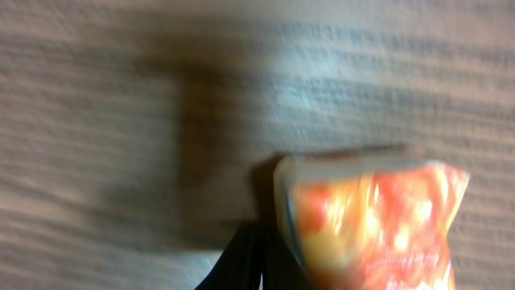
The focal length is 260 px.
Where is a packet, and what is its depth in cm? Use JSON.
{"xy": [367, 206], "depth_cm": 7.7}
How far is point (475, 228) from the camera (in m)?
0.11
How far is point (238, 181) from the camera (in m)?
0.10
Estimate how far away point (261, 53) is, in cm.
8.8
